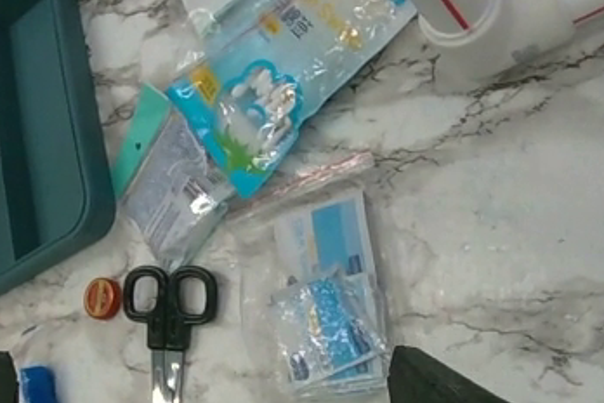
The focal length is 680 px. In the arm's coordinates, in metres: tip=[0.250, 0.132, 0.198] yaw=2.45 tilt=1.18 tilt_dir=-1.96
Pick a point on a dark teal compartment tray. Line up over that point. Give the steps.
Dark teal compartment tray: pixel (25, 198)
Spot straight below the gripper: (462, 387)
Gap right in the image ≈ -0.286 m
Gap up in the image ≈ 0.138 m
Image right, in the arm's axes = (cos(yaw), sin(yaw)) = (cos(2.45), sin(2.45)) = (-0.770, 0.638)
Image up, in the arm's axes = (-sin(yaw), cos(yaw)) = (-0.638, -0.770)
Move = gap right × image right + gap up × image up = -0.286 × (-0.770, 0.638) + 0.138 × (-0.638, -0.770) = (0.132, -0.289) m
Target = tip + move = (0.250, 0.132) + (0.132, -0.289) = (0.382, -0.157) m
Length of the move = √(0.132² + (-0.289)²) = 0.318 m
Lined up before the move (within 0.02 m)? 0.318 ≥ 0.02, so no
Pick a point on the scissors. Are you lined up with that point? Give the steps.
Scissors: pixel (167, 318)
Spot straight below the gripper: (462, 387)
Gap right in the image ≈ -0.158 m
Gap up in the image ≈ 0.043 m
Image right, in the arm's axes = (cos(yaw), sin(yaw)) = (cos(2.45), sin(2.45)) = (-0.770, 0.638)
Image up, in the arm's axes = (-sin(yaw), cos(yaw)) = (-0.638, -0.770)
Move = gap right × image right + gap up × image up = -0.158 × (-0.770, 0.638) + 0.043 × (-0.638, -0.770) = (0.094, -0.134) m
Target = tip + move = (0.250, 0.132) + (0.094, -0.134) = (0.344, -0.002) m
Length of the move = √(0.094² + (-0.134)²) = 0.164 m
Lined up (within 0.02 m)? 0.164 ≥ 0.02, so no
